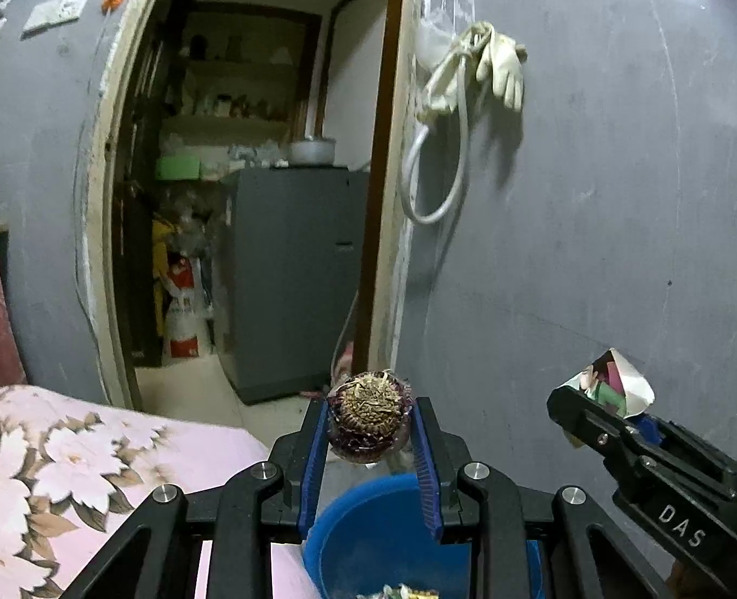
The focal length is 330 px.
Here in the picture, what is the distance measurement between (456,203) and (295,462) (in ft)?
2.653

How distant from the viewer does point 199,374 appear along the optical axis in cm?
130.1

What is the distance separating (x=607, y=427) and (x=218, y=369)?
1.494m

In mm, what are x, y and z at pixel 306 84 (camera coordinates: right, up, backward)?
(-356, 1264, -1624)

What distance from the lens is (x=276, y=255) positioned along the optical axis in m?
1.040

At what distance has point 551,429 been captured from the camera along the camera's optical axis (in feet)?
1.867

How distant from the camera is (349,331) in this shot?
1222 millimetres

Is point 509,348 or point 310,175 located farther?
point 310,175

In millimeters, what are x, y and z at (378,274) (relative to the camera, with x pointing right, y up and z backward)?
(25, 67, -871)

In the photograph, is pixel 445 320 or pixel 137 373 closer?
pixel 445 320

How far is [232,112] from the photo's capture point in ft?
5.114

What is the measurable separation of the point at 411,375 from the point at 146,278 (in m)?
1.159

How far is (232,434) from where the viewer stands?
323 mm

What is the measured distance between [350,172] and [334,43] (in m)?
1.079

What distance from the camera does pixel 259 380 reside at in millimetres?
1134

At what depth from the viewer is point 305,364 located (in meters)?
1.204

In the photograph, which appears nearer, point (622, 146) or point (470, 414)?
point (622, 146)
